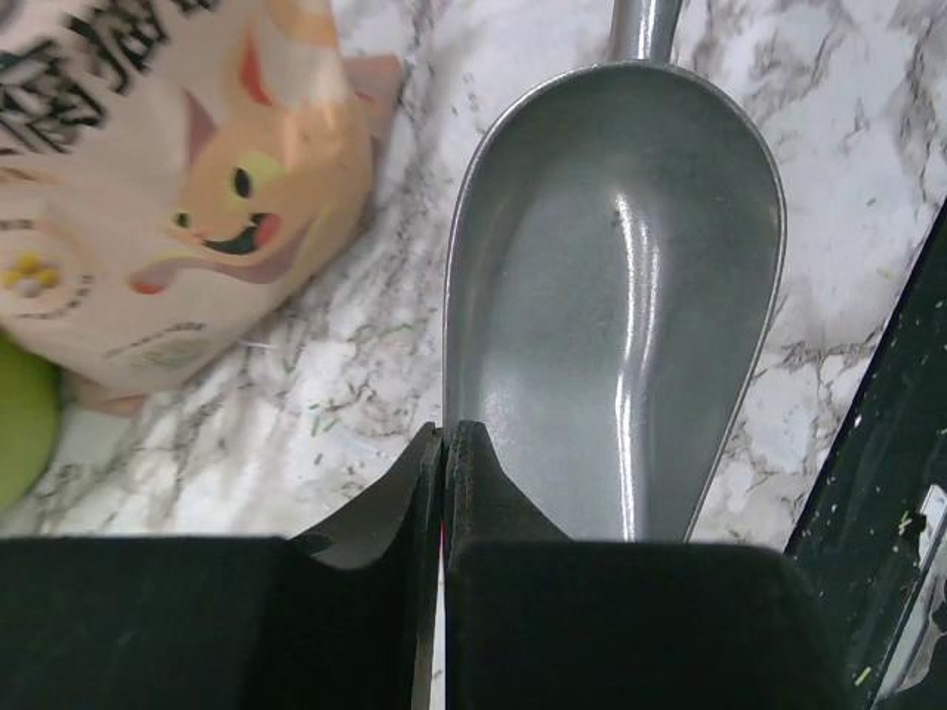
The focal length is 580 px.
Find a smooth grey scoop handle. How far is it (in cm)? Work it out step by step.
Position in the image: (642, 22)
Edges: (611, 28), (673, 32)
Apparent size = sqrt((673 - 611)^2 + (32 - 28)^2) = 62 px
True size ≈ 1.4 cm
Distance from the camera = focal length * true size / apparent size = 580 * 1.4 / 62 = 13.1 cm
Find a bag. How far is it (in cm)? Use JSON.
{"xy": [193, 141], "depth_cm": 18.6}
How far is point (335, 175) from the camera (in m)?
0.249
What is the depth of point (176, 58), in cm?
17.4
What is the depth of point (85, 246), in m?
0.195
